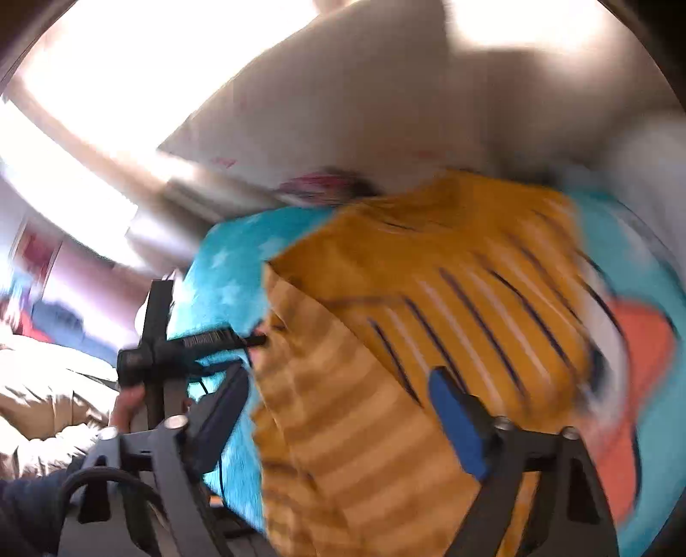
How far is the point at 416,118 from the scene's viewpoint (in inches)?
7.79

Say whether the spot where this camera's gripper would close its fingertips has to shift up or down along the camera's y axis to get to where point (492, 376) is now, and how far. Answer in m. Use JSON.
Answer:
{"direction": "down", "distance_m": 0.041}

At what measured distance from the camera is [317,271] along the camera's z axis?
0.357m

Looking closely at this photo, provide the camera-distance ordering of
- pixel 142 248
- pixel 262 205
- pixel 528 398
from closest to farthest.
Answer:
pixel 528 398, pixel 262 205, pixel 142 248

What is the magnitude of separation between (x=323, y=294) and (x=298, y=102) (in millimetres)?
229

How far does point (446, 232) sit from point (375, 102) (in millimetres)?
171

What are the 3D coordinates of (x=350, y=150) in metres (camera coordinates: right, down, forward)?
(0.008, -0.141, 0.240)

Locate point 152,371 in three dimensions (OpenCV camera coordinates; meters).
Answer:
(-0.177, 0.076, 0.191)

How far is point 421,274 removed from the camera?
11.25 inches

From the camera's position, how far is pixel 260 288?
435 mm

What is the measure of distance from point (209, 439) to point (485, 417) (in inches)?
3.49

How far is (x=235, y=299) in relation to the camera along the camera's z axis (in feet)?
1.507

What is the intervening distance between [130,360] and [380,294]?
0.909ft

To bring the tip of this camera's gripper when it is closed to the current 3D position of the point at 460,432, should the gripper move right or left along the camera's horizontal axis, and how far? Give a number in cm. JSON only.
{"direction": "right", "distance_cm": 3.8}

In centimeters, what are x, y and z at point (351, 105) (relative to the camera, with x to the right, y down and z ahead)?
(0.8, -15.7, 18.5)

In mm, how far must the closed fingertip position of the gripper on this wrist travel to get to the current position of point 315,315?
189

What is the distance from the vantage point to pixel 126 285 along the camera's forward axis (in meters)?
1.200

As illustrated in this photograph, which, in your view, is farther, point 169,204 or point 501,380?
point 169,204

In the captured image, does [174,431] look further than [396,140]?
No

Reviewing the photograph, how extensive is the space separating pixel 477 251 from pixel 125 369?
0.378 m

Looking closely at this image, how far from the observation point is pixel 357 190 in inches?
12.10

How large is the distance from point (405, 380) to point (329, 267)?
17.8cm

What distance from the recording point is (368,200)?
32.9cm

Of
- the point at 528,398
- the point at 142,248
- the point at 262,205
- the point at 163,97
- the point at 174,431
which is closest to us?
the point at 174,431

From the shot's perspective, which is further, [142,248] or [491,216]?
[142,248]

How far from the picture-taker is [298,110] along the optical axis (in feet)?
0.640

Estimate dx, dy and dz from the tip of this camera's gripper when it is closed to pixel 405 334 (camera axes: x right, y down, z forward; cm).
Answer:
(6.5, 1.1, 14.0)
